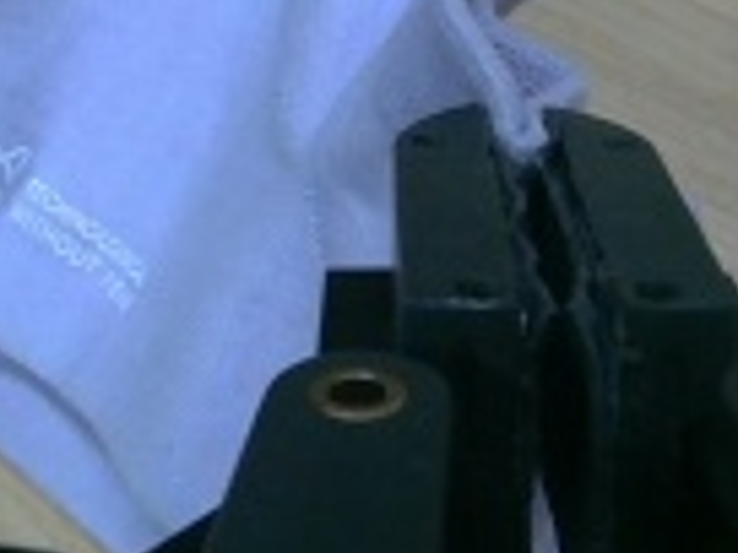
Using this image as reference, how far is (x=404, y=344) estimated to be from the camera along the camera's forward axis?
0.08 m

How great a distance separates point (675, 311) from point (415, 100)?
1.89 inches

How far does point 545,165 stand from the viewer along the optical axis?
0.319 feet

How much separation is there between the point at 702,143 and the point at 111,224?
0.09 meters

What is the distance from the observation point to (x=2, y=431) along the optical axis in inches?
7.12

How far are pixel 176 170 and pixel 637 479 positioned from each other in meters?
0.12

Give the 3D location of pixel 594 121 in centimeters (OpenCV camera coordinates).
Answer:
(1.9, -1.3, 10.0)

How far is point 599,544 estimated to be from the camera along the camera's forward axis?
0.08m

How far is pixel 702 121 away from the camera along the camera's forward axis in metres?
0.18

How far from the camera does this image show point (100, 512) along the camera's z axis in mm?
172

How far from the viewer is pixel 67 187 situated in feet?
0.61

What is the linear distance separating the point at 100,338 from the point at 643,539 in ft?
0.38

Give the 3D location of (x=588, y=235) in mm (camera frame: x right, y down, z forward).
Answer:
(16, -3, 84)

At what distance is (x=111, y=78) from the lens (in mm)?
188

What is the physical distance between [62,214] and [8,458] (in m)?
0.04

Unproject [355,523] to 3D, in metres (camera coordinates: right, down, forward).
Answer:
(-0.001, 0.012, 0.061)

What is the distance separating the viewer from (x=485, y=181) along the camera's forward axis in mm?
91
